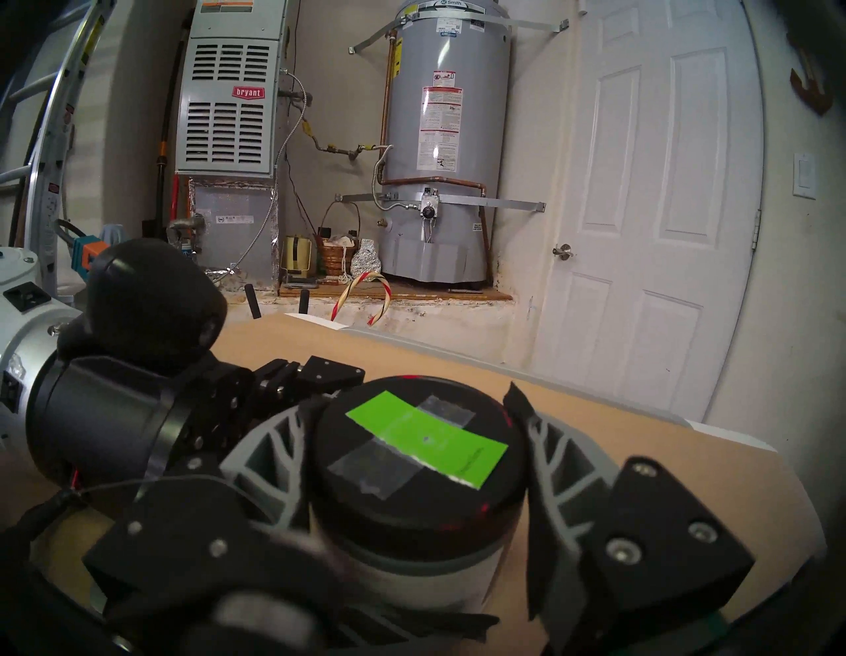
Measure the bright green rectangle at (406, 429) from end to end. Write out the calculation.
Real size ≈ 4.8 cm
Endpoints: (357, 407), (493, 468)
Size in the image = √((493 - 357)² + (468 - 407)²) = 149 px
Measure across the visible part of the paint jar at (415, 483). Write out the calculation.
Real size ≈ 7.4 cm
Endpoints: (404, 608), (425, 377)
Size in the image = √((425 - 404)² + (608 - 377)²) = 232 px
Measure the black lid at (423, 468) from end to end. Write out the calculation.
Real size ≈ 6.0 cm
Endpoints: (311, 463), (526, 473)
Size in the image = √((526 - 311)² + (473 - 463)²) = 215 px
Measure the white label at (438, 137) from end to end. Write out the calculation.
Real size ≈ 38.9 cm
Endpoints: (436, 170), (443, 87)
Size in the image = √((443 - 436)² + (170 - 87)²) = 83 px
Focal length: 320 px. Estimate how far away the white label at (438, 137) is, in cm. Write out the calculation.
Distance from the camera = focal length × real size / size in the image = 320 × 38.9 / 83 = 150.0 cm
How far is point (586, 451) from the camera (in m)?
0.082
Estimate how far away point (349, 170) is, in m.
1.855
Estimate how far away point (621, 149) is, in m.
1.075
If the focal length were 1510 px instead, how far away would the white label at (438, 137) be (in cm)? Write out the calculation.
Distance from the camera = focal length × real size / size in the image = 1510 × 38.9 / 83 = 707.7 cm
